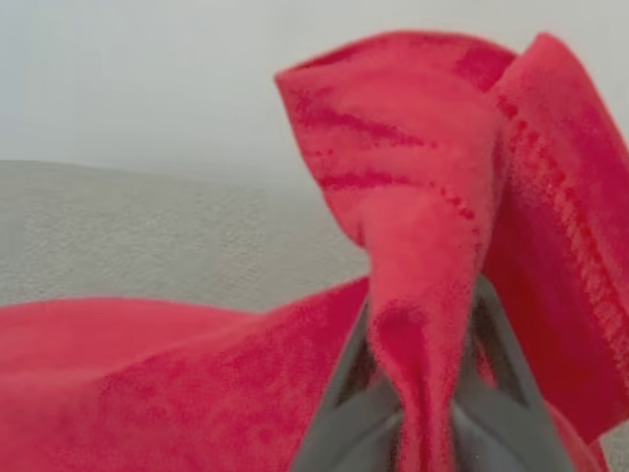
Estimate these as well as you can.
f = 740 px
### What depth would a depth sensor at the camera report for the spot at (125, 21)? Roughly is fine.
664mm

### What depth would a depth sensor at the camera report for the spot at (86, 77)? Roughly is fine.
734mm

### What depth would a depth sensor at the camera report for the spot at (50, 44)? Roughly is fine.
737mm

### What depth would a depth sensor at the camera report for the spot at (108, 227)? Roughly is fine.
419mm

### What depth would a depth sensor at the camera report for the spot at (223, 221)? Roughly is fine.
392mm

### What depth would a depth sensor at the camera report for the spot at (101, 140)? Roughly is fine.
774mm

